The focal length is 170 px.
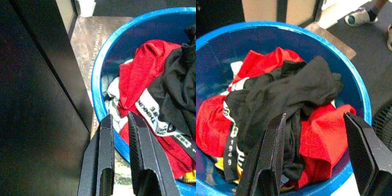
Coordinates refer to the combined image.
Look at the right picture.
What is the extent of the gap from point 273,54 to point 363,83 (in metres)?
0.17

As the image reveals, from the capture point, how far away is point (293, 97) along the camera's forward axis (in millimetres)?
210

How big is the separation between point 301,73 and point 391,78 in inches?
34.58

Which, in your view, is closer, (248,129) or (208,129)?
(248,129)

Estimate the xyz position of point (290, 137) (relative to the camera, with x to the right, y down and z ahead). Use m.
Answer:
(-0.005, 0.050, 0.210)

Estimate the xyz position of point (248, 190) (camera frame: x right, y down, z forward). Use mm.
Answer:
(-18, 35, 64)

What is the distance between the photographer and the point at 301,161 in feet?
0.72

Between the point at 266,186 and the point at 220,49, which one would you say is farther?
the point at 220,49

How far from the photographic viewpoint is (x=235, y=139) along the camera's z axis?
0.26 meters

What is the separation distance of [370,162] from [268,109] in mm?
148

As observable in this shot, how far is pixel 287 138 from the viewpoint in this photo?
0.20 m

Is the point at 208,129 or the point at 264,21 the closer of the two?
the point at 208,129

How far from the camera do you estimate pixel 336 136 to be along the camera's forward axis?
231 mm

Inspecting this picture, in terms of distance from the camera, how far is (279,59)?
1.048ft

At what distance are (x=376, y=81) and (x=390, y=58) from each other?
8.78 inches

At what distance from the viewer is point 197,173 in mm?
190

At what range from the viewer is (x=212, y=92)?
335 mm
